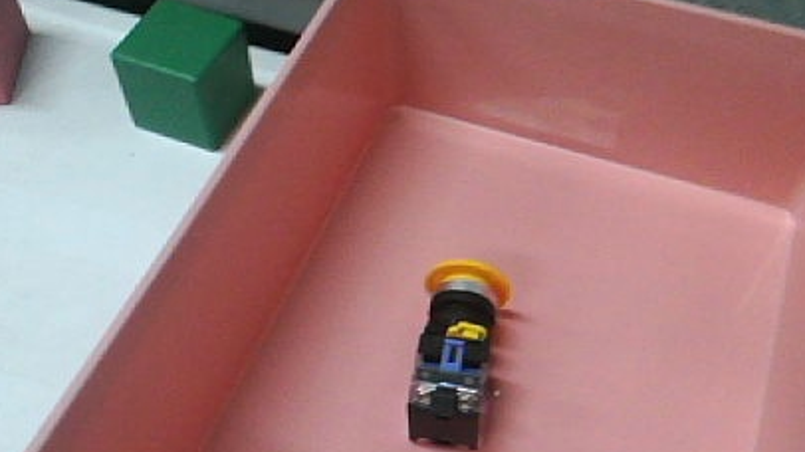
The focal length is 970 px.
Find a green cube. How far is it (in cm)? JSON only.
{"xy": [183, 64], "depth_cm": 47.6}
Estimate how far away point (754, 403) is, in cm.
42.4
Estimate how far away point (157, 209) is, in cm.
48.8
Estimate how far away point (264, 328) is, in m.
0.438
